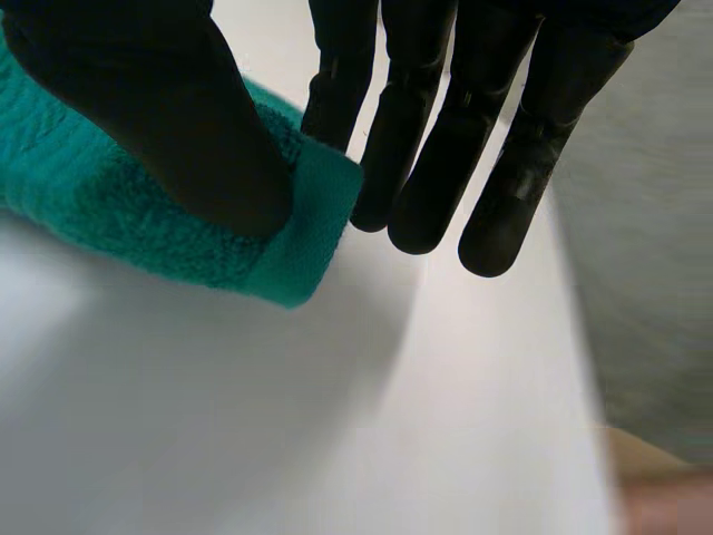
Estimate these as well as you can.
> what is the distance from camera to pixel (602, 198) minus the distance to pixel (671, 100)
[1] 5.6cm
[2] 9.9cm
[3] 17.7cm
2
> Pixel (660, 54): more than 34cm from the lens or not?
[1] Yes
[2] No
1
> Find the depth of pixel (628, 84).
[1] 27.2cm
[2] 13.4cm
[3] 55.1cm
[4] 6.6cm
3
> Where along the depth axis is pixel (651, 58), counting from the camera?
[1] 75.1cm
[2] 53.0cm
2
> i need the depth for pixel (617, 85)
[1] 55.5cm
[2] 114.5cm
1
